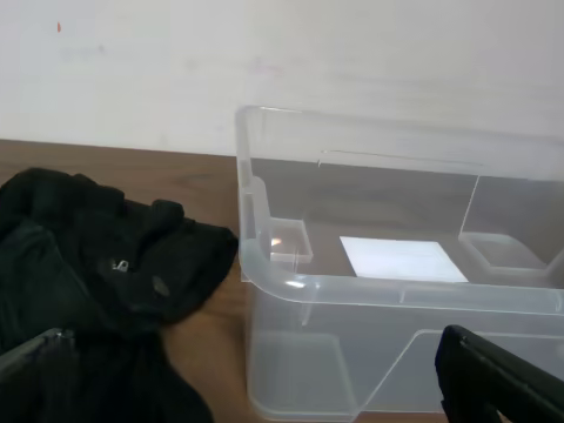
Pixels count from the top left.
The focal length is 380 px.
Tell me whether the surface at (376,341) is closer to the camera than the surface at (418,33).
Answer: yes
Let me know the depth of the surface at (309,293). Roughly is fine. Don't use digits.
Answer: seventeen centimetres
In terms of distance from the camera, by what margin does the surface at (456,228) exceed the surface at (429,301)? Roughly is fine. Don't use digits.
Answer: thirty-one centimetres
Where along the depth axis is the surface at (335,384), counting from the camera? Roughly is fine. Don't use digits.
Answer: twenty-four centimetres
